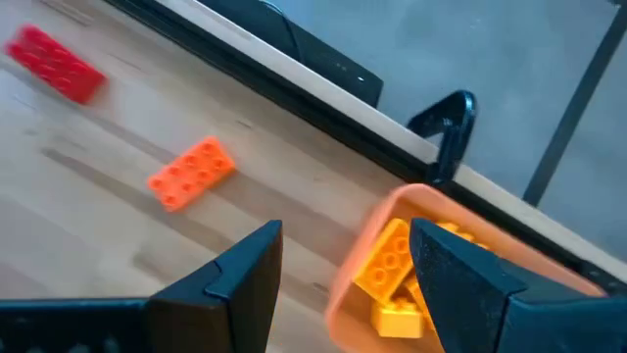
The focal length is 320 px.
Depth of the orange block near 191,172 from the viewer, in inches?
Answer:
10.3
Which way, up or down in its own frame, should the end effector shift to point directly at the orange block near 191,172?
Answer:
down
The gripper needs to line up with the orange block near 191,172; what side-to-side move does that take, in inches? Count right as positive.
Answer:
-4.6
